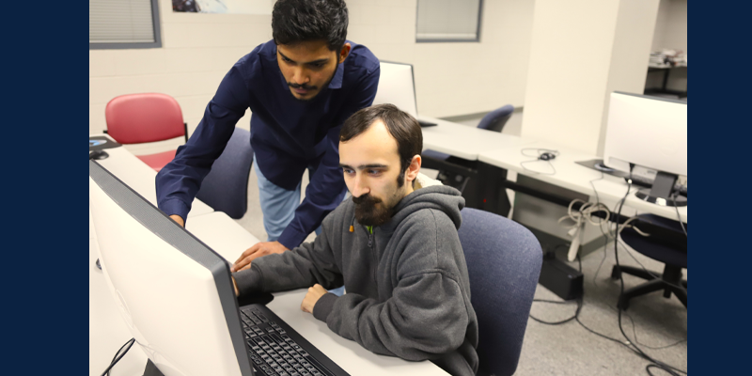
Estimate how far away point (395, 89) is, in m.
2.768
